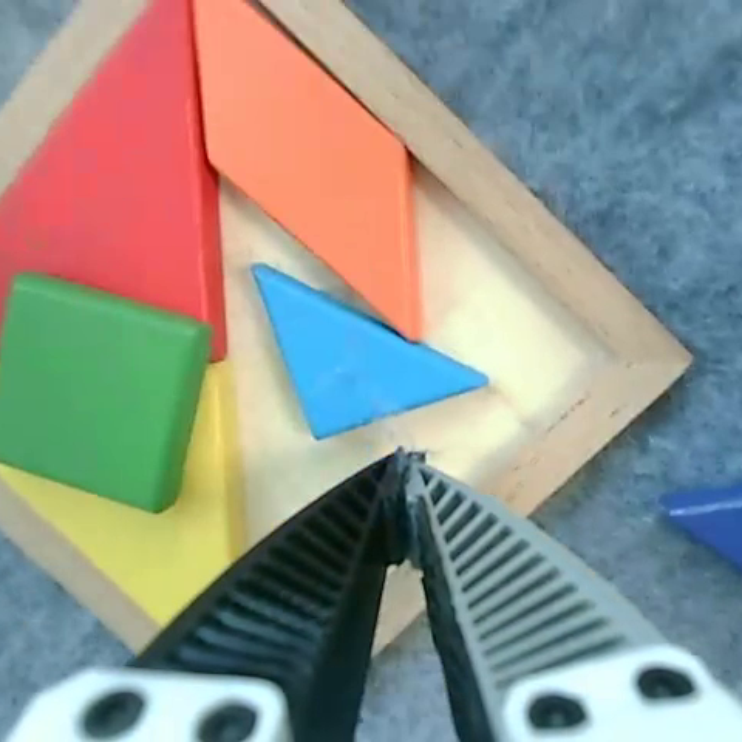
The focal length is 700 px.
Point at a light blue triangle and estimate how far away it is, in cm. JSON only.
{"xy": [350, 364], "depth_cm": 12.6}
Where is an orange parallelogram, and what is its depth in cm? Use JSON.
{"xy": [313, 156], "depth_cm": 11.9}
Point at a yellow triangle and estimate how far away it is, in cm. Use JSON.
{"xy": [136, 535], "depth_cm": 13.4}
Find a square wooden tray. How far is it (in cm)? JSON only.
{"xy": [599, 308], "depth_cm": 12.0}
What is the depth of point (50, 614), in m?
0.15
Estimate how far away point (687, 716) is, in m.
0.07
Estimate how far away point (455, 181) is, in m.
0.12
